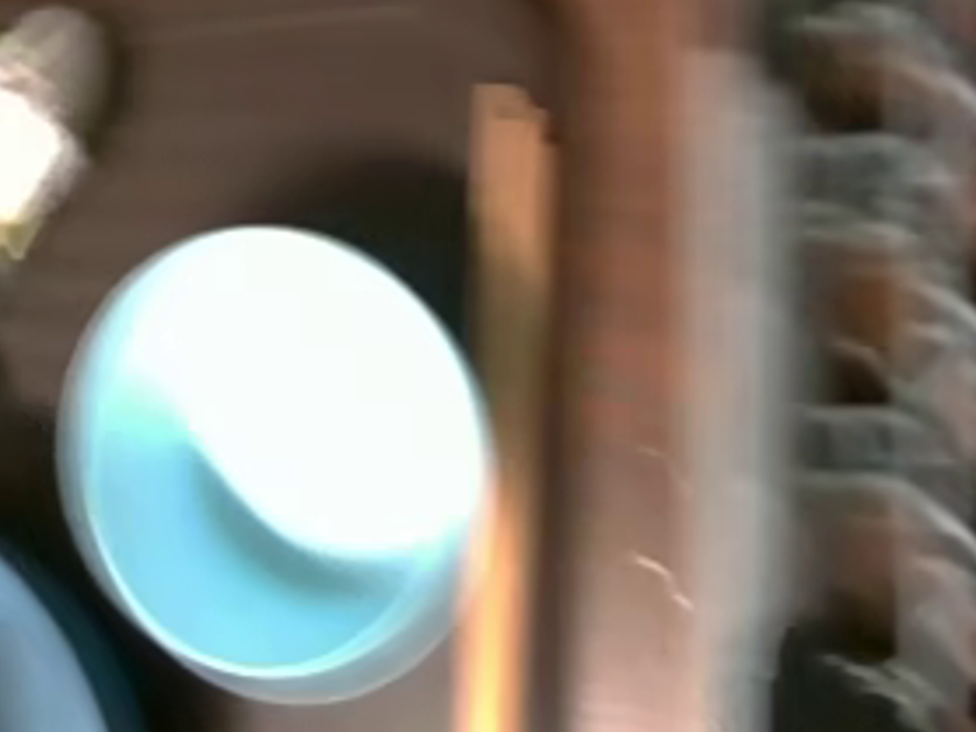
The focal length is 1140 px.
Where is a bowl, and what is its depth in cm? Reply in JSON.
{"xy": [274, 425], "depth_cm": 34.3}
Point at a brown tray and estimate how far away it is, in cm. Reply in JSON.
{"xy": [299, 64], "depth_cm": 36.1}
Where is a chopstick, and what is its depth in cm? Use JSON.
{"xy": [515, 187], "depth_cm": 32.3}
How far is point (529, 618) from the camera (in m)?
0.32
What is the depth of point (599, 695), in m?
0.31
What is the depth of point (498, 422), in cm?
32.6
